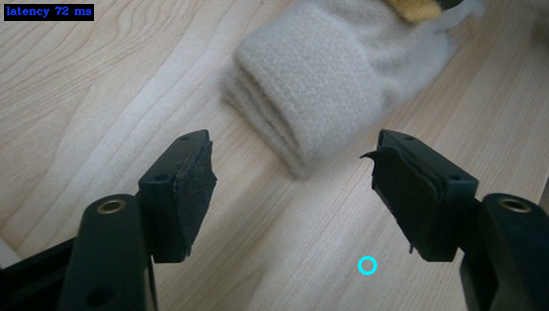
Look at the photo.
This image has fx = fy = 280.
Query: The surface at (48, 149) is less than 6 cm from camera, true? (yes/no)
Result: no
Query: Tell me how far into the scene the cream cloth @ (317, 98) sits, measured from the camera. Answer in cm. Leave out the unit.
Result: 13.2
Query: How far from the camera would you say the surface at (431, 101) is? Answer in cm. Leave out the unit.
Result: 20.0
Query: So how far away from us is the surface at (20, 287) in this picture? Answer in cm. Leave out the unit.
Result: 5.8
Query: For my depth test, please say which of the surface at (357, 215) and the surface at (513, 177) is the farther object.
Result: surface at (513, 177)
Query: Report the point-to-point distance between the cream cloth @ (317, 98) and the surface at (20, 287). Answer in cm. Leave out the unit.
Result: 11.8
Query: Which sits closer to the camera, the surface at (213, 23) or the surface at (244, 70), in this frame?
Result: surface at (244, 70)
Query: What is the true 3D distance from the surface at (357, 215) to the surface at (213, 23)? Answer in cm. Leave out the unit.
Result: 14.9
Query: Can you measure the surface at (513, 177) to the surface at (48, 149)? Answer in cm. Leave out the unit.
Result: 28.6
